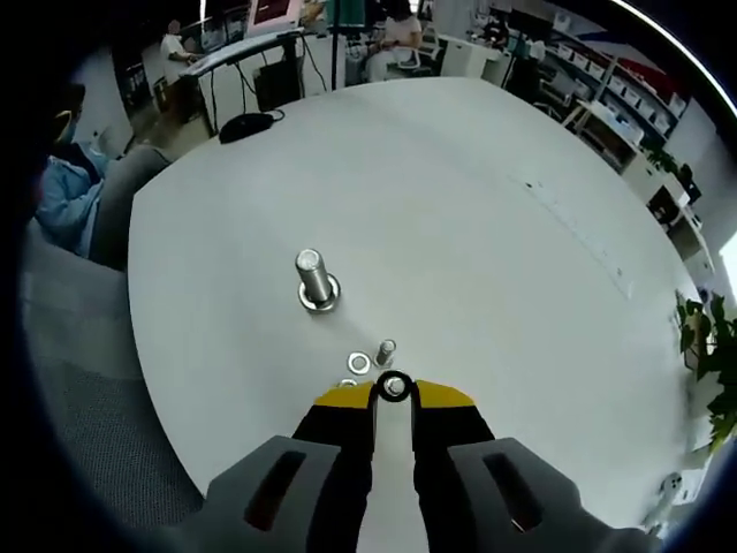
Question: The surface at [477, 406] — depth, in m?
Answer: 0.178 m

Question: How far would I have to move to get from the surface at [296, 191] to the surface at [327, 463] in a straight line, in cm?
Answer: 29.1 cm

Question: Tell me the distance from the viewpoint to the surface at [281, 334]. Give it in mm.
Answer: 193 mm

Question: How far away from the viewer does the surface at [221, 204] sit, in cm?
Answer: 25.8 cm

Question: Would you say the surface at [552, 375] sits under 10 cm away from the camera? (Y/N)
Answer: N

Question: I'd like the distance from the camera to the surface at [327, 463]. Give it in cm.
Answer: 4.6 cm

